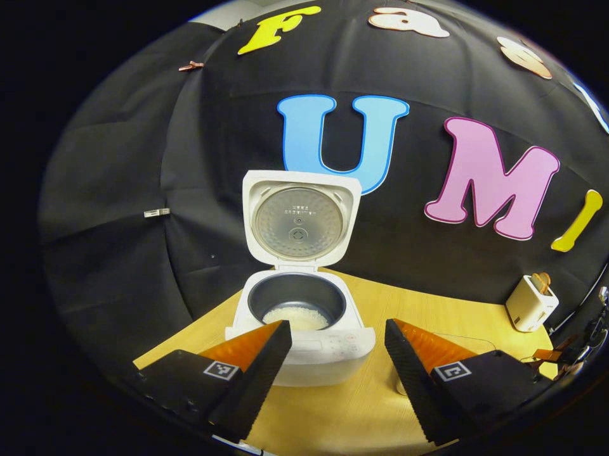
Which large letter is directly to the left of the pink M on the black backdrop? The blue U
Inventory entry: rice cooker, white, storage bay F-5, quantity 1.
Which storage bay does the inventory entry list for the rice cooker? The rice cooker is listed under storage bay F-5.
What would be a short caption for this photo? Gripper facing a white kitchen appliance
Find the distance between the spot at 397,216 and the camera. 48.4 centimetres
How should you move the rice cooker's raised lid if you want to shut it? Push the lid gently forward and down on its hinge until it closes.
